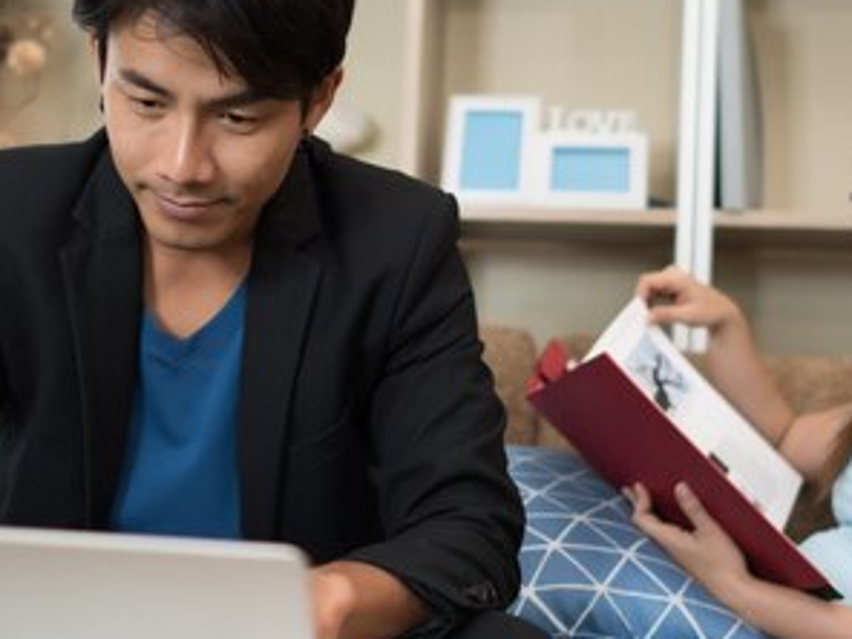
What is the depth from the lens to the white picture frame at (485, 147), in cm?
238.3
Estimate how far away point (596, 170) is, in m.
2.330
